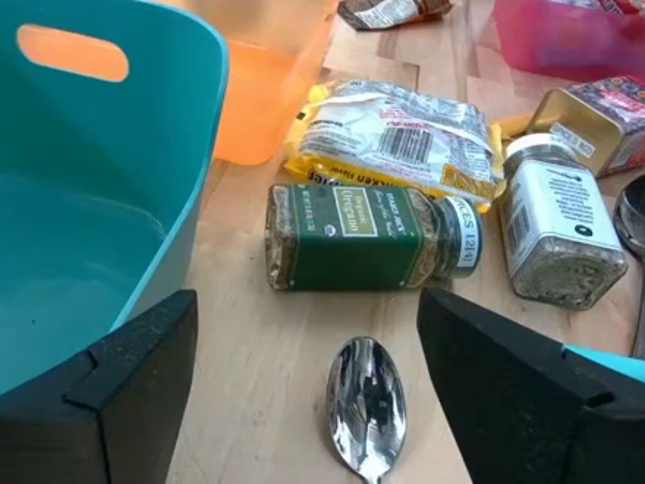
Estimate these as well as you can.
### If a tag for the gripper must sit beside it facing the spice jar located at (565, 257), should it go on the gripper's left or right side?
right

### Which way must the camera pan, right or left, for the spice jar to leave the frame without ever passing the middle?
left

